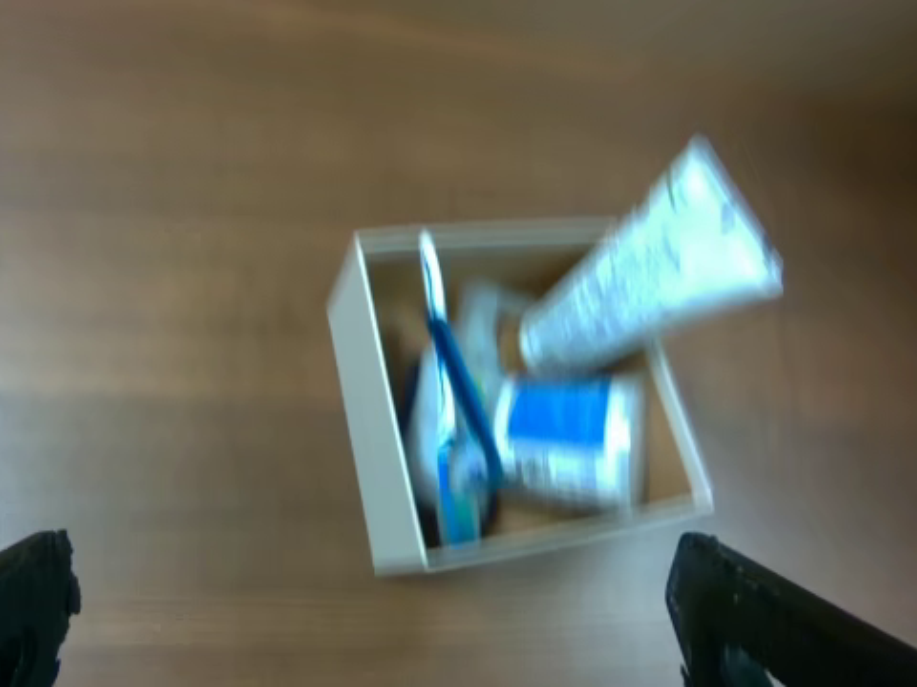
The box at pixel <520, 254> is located 33.4cm from the end effector's fingertips.
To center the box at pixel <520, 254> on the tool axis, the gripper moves 9.3cm to the right and 5.2cm down.
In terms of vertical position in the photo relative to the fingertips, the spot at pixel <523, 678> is further down.
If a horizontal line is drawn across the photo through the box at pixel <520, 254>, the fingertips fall below it.
